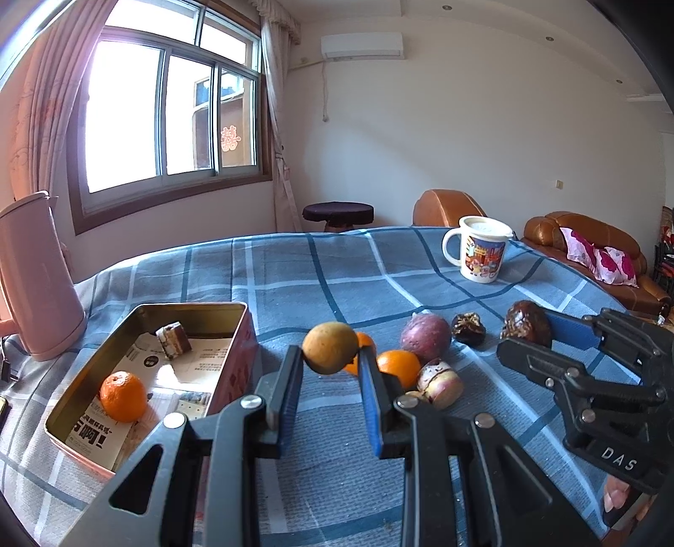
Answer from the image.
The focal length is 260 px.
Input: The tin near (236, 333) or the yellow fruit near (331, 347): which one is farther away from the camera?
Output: the tin
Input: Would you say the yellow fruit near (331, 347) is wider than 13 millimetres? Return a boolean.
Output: true
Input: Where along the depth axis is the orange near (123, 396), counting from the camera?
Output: approx. 14.2 centimetres
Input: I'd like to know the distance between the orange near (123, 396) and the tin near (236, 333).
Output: approx. 11.7 centimetres
